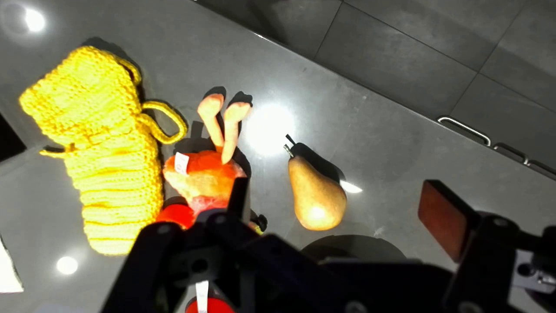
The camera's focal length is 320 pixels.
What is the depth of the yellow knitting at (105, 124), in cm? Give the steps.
True size ≈ 22.6 cm
Edge pixels: (68, 55), (155, 217)
Size in the image = √((155 - 68)² + (217 - 55)²) = 184 px
Depth = focal length · true size / size in the image = 320 · 22.6 / 184 = 39.3 cm
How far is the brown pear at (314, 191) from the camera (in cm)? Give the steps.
True size ≈ 6.1 cm
Edge pixels: (293, 195), (342, 188)
Size in the image = √((342 - 293)² + (195 - 188)²) = 49 px
Depth = focal length · true size / size in the image = 320 · 6.1 / 49 = 39.8 cm
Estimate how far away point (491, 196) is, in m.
0.437
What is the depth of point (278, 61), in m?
0.389
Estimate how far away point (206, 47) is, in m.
0.388
